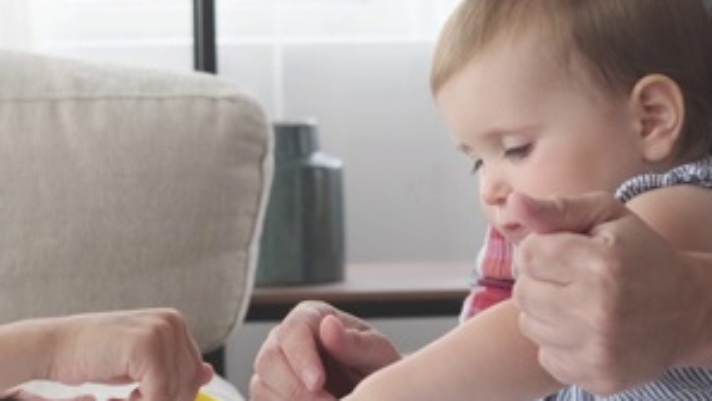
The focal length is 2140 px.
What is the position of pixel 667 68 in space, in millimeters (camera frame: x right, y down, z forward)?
(206, -87, 1412)

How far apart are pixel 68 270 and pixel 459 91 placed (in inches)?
38.6

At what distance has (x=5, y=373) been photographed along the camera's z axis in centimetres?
118

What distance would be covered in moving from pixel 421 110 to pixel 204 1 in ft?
2.22

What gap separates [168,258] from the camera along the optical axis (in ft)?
7.79

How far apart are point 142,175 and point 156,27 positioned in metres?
1.49

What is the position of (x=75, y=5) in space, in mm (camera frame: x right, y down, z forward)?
(-497, -344, 3783)

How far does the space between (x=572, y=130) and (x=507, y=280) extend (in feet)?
1.00

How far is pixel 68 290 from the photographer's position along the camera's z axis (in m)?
2.32

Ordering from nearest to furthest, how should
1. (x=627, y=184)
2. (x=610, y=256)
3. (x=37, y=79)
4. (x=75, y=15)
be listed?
(x=610, y=256) → (x=627, y=184) → (x=37, y=79) → (x=75, y=15)

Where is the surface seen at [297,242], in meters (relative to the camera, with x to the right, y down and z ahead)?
(-0.09, 0.07, 3.36)

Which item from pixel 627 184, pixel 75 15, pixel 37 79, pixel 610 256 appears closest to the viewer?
pixel 610 256

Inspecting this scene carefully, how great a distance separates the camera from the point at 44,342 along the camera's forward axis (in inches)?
46.5

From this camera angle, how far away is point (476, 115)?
142 centimetres

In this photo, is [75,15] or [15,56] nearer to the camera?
[15,56]

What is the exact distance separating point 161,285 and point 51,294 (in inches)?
5.0

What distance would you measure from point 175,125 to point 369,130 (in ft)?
5.02

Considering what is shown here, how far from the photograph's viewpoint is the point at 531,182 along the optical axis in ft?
4.60

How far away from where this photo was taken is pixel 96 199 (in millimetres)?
2348

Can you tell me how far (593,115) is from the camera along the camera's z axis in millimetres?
1402

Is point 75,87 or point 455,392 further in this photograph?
point 75,87

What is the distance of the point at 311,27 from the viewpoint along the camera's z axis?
3.88 meters

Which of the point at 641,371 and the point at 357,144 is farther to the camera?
the point at 357,144
